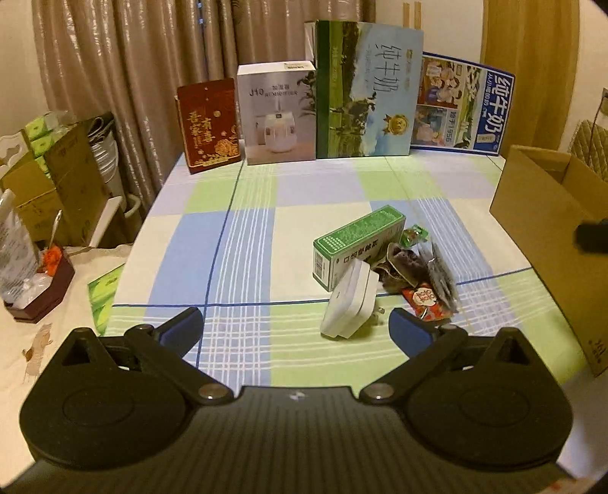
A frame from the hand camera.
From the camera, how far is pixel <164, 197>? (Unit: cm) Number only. 46.3
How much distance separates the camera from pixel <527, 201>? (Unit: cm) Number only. 31.2
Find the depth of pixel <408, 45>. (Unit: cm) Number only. 39.4
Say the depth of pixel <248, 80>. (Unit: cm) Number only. 42.1
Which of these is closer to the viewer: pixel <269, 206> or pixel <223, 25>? pixel <269, 206>
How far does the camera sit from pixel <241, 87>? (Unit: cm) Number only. 42.9
